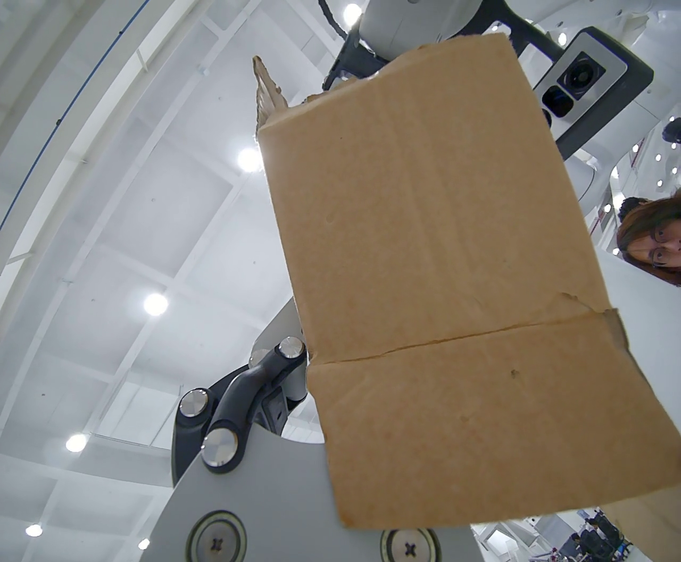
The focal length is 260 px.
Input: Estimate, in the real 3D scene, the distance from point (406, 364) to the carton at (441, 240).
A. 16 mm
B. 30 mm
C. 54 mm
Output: C. 54 mm
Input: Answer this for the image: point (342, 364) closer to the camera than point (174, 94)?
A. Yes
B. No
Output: A. Yes
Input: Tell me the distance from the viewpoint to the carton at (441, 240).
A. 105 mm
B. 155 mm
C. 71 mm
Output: A. 105 mm
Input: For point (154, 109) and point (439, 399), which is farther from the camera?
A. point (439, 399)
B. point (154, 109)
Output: B. point (154, 109)
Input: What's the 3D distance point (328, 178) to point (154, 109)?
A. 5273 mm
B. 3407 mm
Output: A. 5273 mm
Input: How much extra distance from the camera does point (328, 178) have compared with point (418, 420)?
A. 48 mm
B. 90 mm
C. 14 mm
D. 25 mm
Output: D. 25 mm
